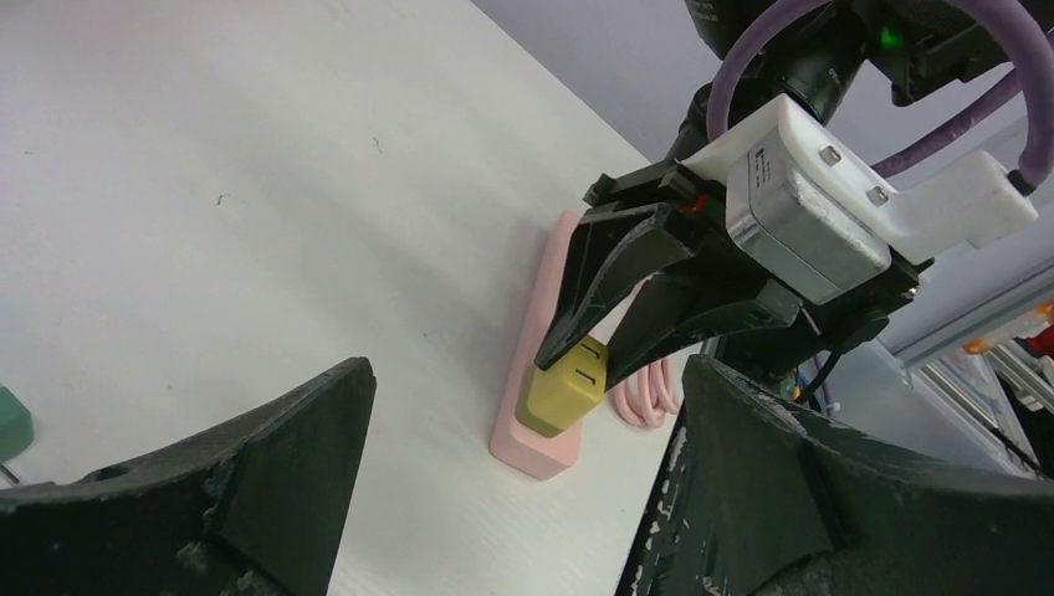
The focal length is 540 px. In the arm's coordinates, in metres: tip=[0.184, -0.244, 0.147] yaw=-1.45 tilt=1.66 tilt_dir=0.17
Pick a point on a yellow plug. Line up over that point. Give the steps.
Yellow plug: pixel (561, 396)
Going straight down, the gripper lands at: (371, 538)
Error right in the image ≈ 0.063 m
Error up in the image ≈ 0.059 m
Image right, in the arm's axes = (cos(yaw), sin(yaw)) = (cos(-1.45), sin(-1.45)) = (0.121, -0.993)
Image up, in the arm's axes = (-sin(yaw), cos(yaw)) = (0.993, 0.121)
Move = error right × image right + error up × image up = 0.063 × (0.121, -0.993) + 0.059 × (0.993, 0.121) = (0.066, -0.055) m
Goal = tip + move = (0.184, -0.244) + (0.066, -0.055) = (0.250, -0.299) m
Distance to move = √(0.066² + (-0.055)²) = 0.086 m
Lined up before moving (within 0.02 m)? 0.086 ≥ 0.02, so no
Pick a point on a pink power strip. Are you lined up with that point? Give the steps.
Pink power strip: pixel (540, 456)
Going straight down, the gripper lands at: (371, 538)
Error right in the image ≈ 0.074 m
Error up in the image ≈ 0.050 m
Image right, in the arm's axes = (cos(yaw), sin(yaw)) = (cos(-1.45), sin(-1.45)) = (0.121, -0.993)
Image up, in the arm's axes = (-sin(yaw), cos(yaw)) = (0.993, 0.121)
Move = error right × image right + error up × image up = 0.074 × (0.121, -0.993) + 0.050 × (0.993, 0.121) = (0.059, -0.067) m
Goal = tip + move = (0.184, -0.244) + (0.059, -0.067) = (0.243, -0.311) m
Distance to move = √(0.059² + (-0.067)²) = 0.089 m
Lined up (within 0.02 m)? 0.089 ≥ 0.02, so no
